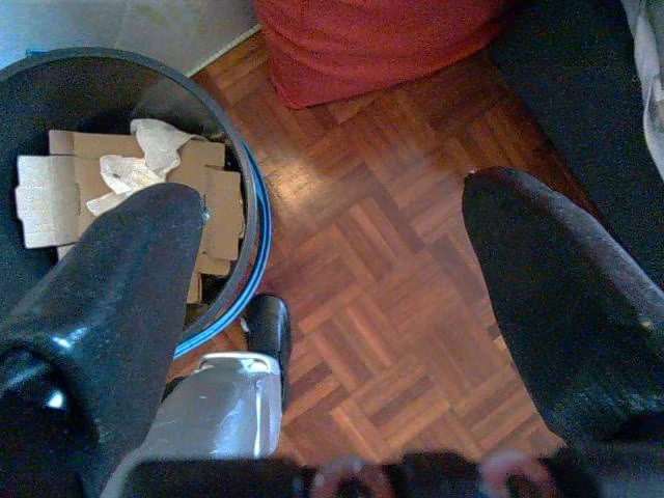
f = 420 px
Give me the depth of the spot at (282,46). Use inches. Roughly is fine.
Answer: About 20 inches.
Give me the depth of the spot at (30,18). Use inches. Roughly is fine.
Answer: About 15 inches.
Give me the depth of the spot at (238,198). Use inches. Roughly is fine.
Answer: About 18 inches.
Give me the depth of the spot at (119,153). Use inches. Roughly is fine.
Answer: About 20 inches.
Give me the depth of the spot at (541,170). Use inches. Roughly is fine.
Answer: About 27 inches.
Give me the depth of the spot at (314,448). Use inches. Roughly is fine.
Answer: About 26 inches.
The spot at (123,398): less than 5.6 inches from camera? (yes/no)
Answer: Yes.
